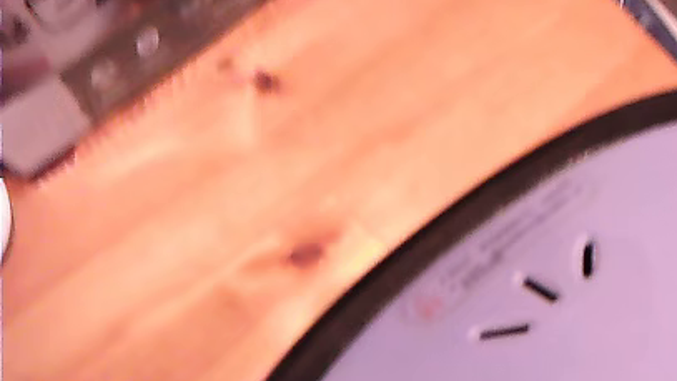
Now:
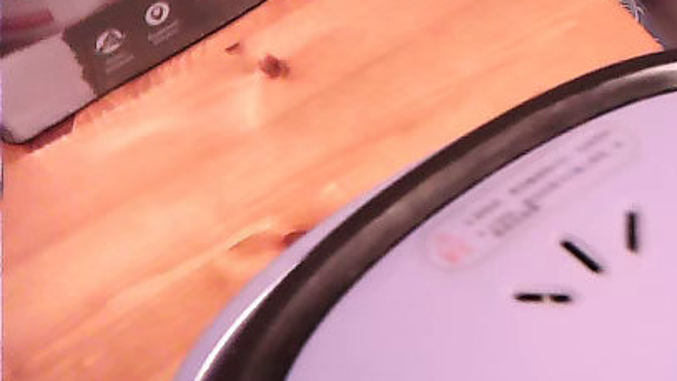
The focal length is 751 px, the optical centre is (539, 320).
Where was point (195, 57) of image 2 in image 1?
[187, 77]
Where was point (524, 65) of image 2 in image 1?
[511, 63]
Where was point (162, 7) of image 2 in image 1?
[152, 37]
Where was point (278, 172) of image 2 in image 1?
[278, 189]
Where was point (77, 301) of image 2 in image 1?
[97, 331]
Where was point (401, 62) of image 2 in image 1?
[390, 68]
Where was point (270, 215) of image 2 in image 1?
[273, 233]
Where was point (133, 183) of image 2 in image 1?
[139, 211]
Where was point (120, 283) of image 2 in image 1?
[136, 311]
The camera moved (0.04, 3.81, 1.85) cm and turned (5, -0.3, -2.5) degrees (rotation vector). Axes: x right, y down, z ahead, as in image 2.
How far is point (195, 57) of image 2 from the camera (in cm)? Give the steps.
Same point in image 1: (187, 77)
Lens distortion: small
With the camera's turn undone = (187, 77) rotated by (-5, 0.3, 2.5) degrees = (210, 134)
Parallax in y = 134 - 57 = 77 px
Pixels from centre = 134 - 320 = -186 px
Depth = (focal length * move down - pixels from centre * move ahead) / parallax = (751 * 3.81 - (-186) * 1.85) / 77 = (2861.31 - (-344.1)) / 77 = 3205.41 / 77 = 41.6 cm
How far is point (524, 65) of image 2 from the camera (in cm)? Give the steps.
Same point in image 1: (511, 63)
Lens distortion: small
With the camera's turn undone = (511, 63) rotated by (-5, 0.3, 2.5) degrees = (525, 133)
Parallax in y = 133 - 65 = 68 px
Pixels from centre = 133 - 320 = -187 px
Depth = (focal length * move down - pixels from centre * move ahead) / parallax = (751 * 3.81 - (-187) * 1.85) / 68 = (2861.31 - (-345.95)) / 68 = 3207.26 / 68 = 47.2 cm
